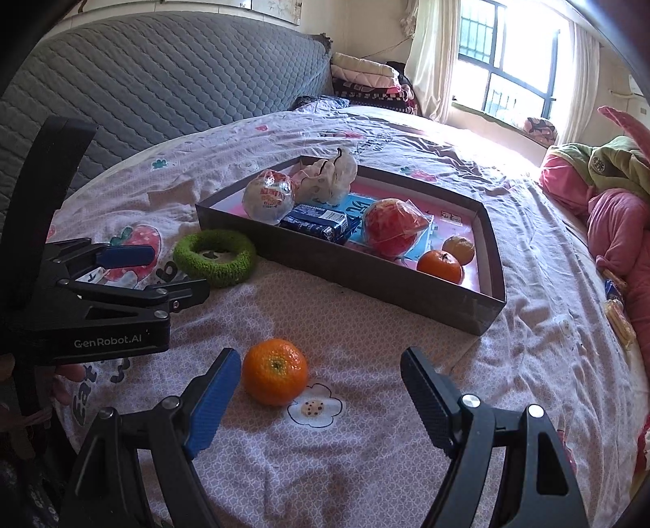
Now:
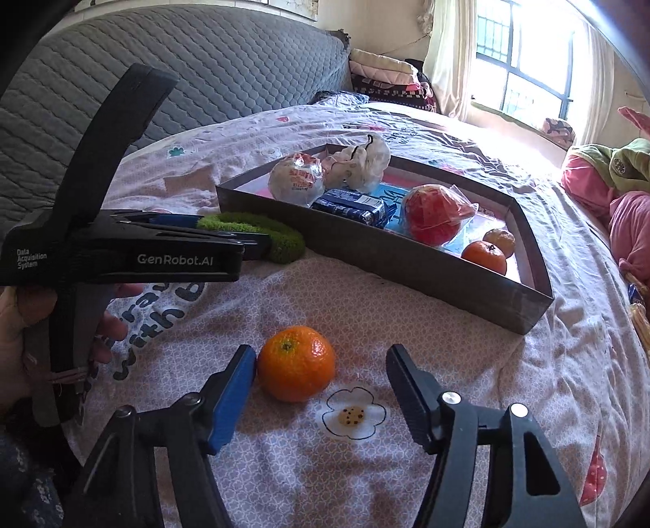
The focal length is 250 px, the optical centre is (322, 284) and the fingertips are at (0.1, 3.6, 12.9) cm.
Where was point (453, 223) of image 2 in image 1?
[408, 235]
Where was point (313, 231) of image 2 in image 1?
[279, 246]
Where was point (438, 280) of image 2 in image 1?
[393, 288]
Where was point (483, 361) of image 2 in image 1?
[433, 360]
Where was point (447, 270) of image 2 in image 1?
[401, 279]
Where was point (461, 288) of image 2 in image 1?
[414, 295]
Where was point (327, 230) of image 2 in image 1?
[292, 246]
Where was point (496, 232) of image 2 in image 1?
[455, 239]
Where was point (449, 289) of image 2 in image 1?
[404, 296]
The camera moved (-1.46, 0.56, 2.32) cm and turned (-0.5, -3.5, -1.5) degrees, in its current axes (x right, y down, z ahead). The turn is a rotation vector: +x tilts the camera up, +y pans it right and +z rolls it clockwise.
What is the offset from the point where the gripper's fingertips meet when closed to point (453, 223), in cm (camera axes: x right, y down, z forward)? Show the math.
In image 1: (408, 235)
Lens distortion: too large to triangulate
Depth ~ 15.4 cm
Right of the camera ~ 9.2 cm
Down from the camera ~ -4.3 cm
Offset = (right, down, depth) - fingertips = (9.2, -4.3, 15.4) - (0.1, 3.6, 12.9) = (9.1, -7.9, 2.5) cm
Would the fingertips close on that exact spot? no
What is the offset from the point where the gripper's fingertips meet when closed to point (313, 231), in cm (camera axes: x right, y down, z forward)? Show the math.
In image 1: (279, 246)
Lens distortion: small
Corrected for the turn = (279, 246) rotated by (0.5, 3.5, 1.5) degrees = (296, 243)
Parallax in x = 296 - 313 = -17 px
Pixels from centre = 296 - 322 = -26 px
Depth = (focal length * move right - pixels from centre * move ahead) / parallax = (250 * (-1.46) - (-26) * 2.32) / (-17) = (-365 - (-60.32)) / (-17) = -304.68 / (-17) = 17.9 cm
Right of the camera = (x - centre x) * depth / focal length = (313 - 322) * 17.9 / 250 = -0.6 cm
Down from the camera = (y - centre y) * depth / focal length = (231 - 284) * 17.9 / 250 = -3.8 cm
Offset = (right, down, depth) - fingertips = (-0.6, -3.8, 17.9) - (0.1, 3.6, 12.9) = (-0.7, -7.4, 5.0) cm
Would the fingertips close on that exact spot? no
